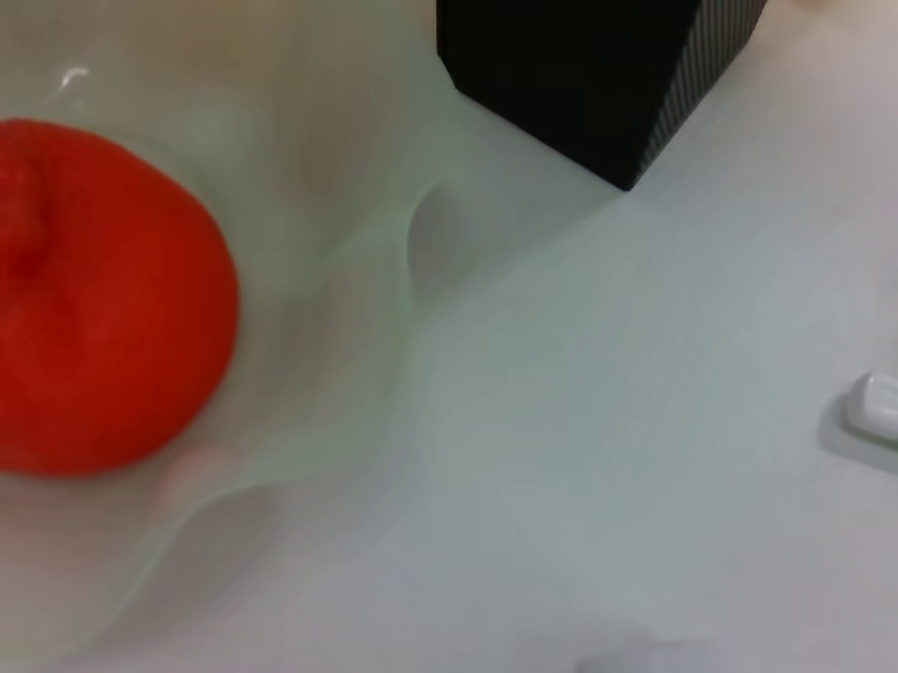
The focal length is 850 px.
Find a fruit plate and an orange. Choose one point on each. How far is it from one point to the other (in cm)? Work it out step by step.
Fruit plate: at (352, 281), depth ≈ 21.0 cm
Orange: at (98, 295), depth ≈ 18.8 cm
Offset across the image ≈ 5.3 cm
Depth offset = 21.0 - 18.8 = 2.2 cm
Total distance = sqrt(offset across the image^2 + depth offset^2) = sqrt(5.3^2 + 2.2^2) = 5.7 cm
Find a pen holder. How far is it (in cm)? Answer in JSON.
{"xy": [590, 72], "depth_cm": 21.7}
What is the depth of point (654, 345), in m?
0.238
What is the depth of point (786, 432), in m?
0.228
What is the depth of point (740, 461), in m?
0.225
